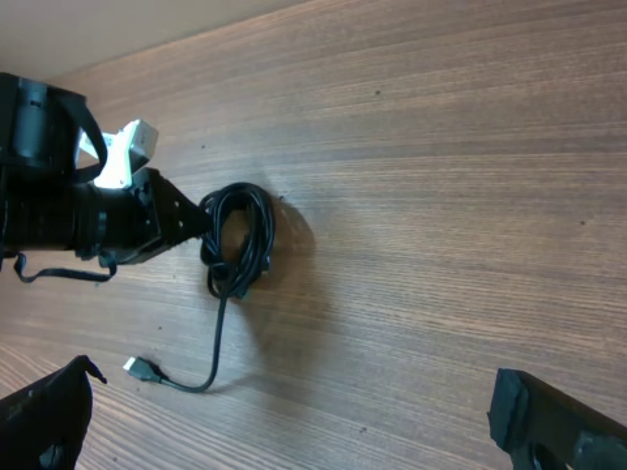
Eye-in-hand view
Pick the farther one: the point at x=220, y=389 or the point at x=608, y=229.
the point at x=220, y=389
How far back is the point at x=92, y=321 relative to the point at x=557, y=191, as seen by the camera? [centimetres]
approximately 20.1 centimeters
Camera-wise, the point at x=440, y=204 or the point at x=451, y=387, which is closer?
the point at x=451, y=387
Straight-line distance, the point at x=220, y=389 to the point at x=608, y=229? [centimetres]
approximately 35.0 centimeters
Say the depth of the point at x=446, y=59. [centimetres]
approximately 40.9 centimeters
